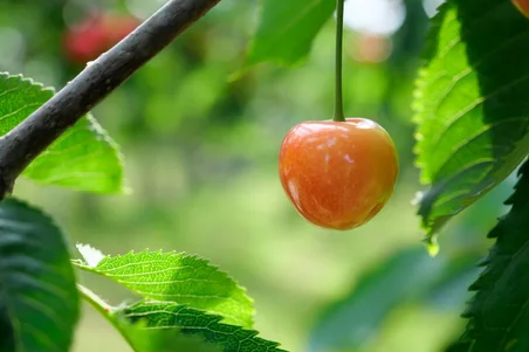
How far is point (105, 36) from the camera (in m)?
0.972
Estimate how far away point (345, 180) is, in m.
0.259
